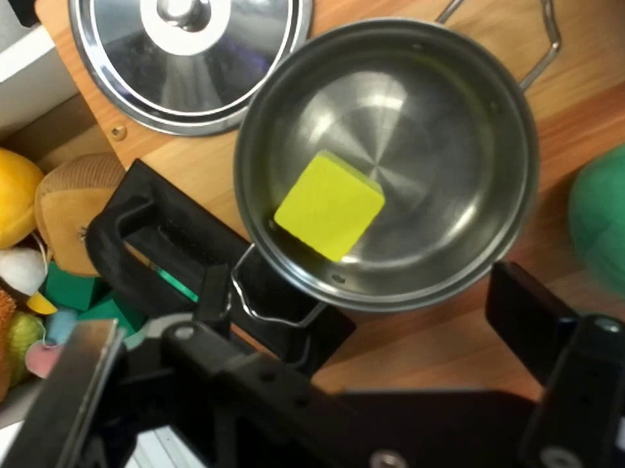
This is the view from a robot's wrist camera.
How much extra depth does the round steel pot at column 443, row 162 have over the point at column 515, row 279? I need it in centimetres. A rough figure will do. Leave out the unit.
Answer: 6
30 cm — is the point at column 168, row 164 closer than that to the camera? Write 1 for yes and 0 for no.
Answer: 1
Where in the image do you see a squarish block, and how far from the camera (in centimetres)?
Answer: column 331, row 208, 19 cm
